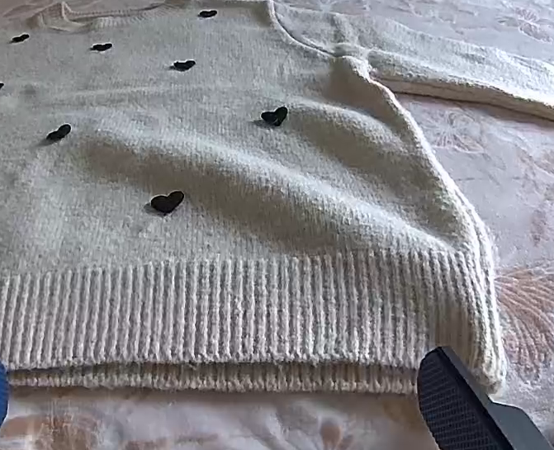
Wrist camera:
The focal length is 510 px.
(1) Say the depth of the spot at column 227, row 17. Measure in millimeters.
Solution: ~465 mm
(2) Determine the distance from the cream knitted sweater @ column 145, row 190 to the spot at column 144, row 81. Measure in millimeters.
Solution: ~141 mm
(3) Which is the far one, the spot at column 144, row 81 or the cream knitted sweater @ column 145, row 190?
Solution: the spot at column 144, row 81
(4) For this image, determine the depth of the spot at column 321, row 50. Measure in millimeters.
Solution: ~390 mm
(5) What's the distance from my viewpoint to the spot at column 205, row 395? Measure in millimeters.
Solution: ~177 mm
